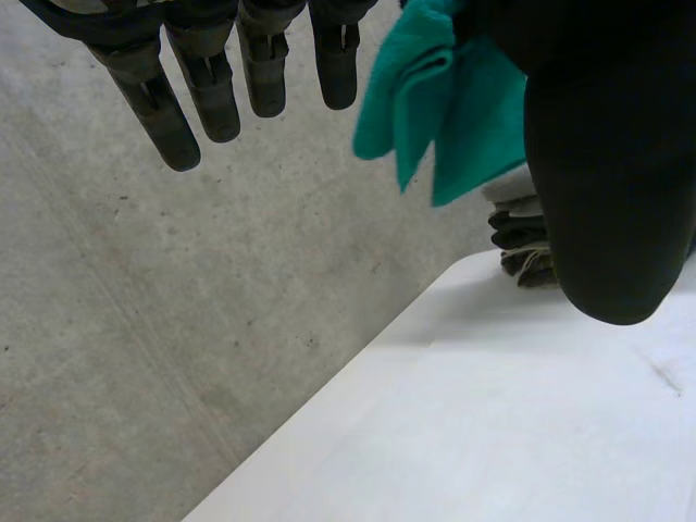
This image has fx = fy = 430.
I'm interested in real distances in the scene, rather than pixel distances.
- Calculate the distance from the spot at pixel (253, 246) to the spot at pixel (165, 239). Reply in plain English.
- Straight line: 14.1 centimetres.
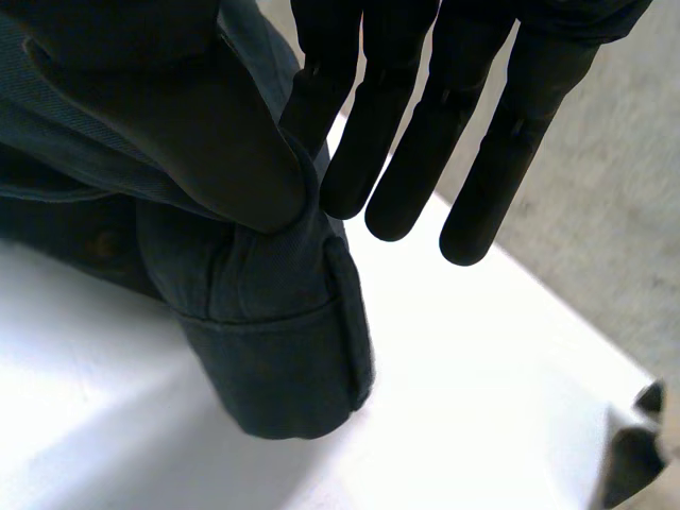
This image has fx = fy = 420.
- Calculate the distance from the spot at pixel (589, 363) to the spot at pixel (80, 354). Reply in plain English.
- Straight line: 53.9 centimetres.
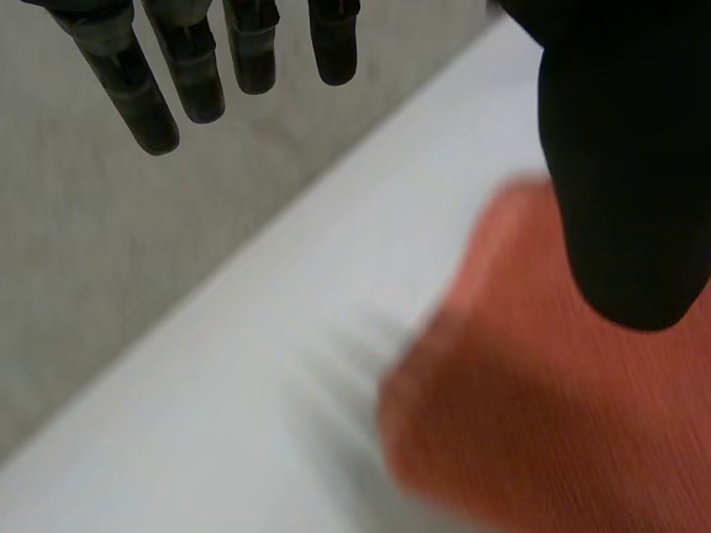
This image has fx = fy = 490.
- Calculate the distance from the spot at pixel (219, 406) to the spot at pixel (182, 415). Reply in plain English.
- Straight line: 4.9 centimetres.
